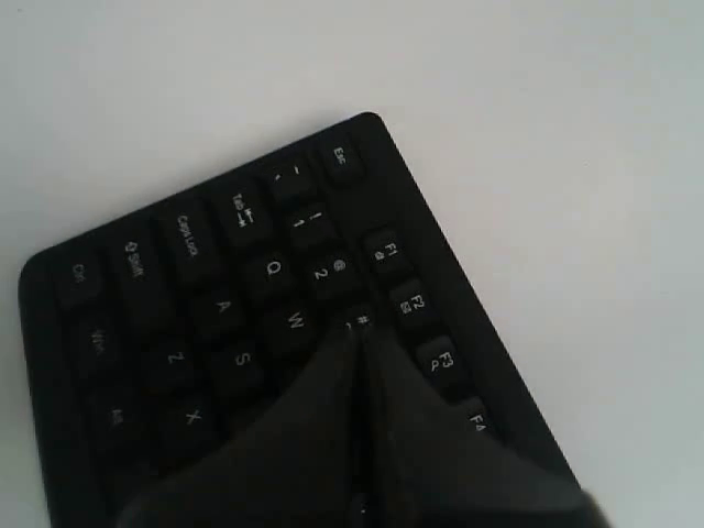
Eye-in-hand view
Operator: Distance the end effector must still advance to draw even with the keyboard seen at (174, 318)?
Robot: Approx. 2.1 in
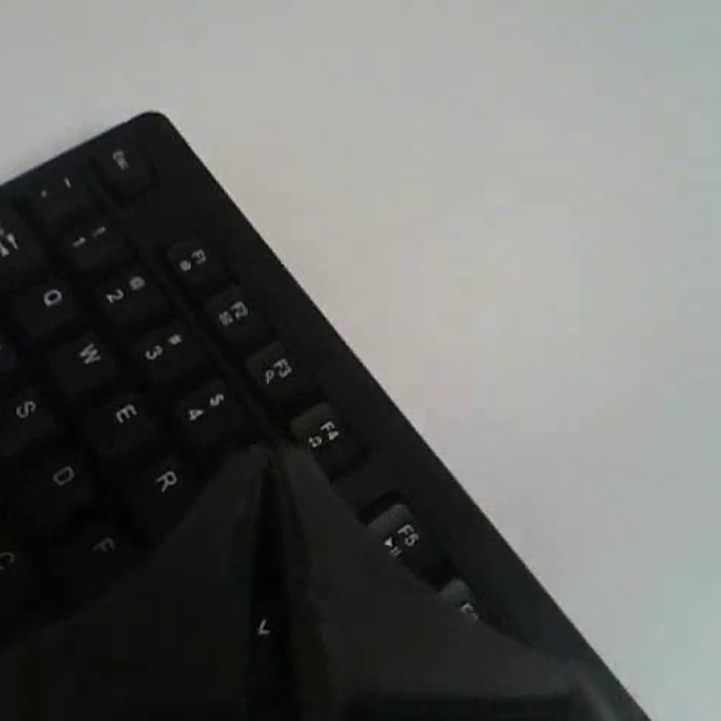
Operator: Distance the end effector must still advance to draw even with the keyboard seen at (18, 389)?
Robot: Approx. 2.4 in
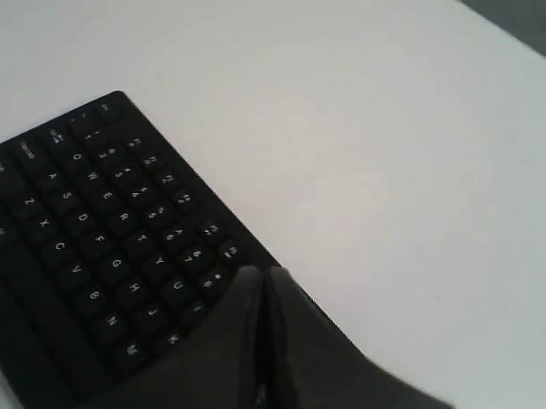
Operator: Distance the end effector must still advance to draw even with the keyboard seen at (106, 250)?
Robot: Approx. 5.2 in
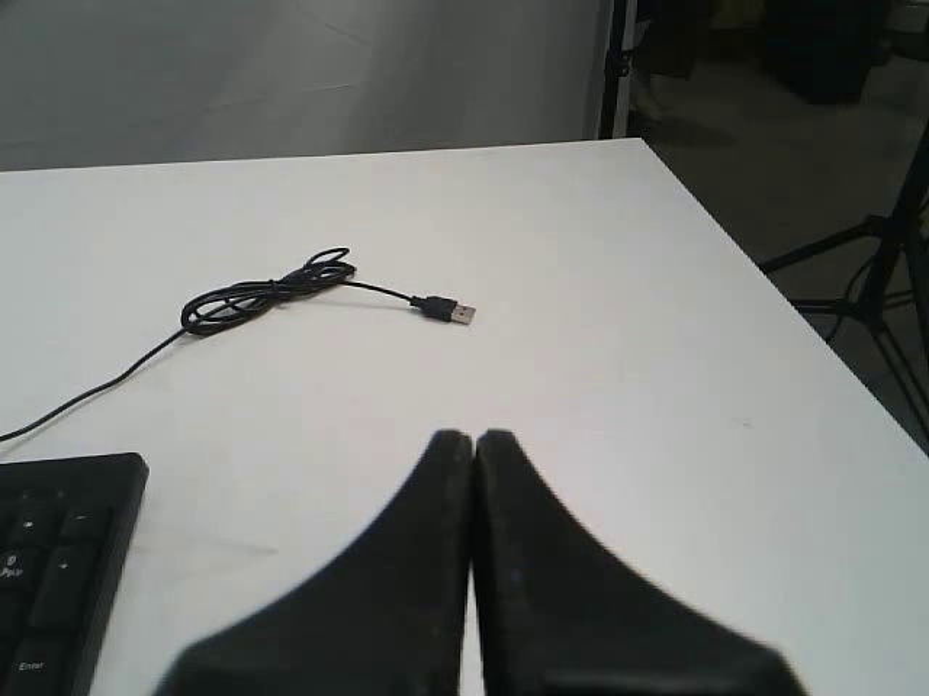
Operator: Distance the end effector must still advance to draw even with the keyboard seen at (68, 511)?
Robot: Approx. 6.2 in
